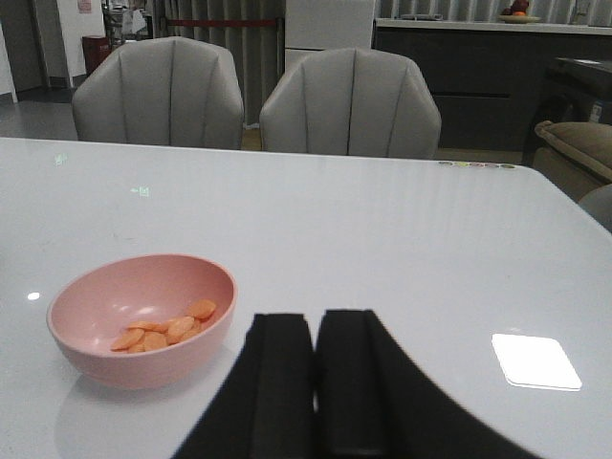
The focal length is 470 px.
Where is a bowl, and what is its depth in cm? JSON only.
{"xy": [149, 287], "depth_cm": 40.8}
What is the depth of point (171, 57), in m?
1.39
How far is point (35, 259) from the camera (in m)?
0.52
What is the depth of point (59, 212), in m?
0.63
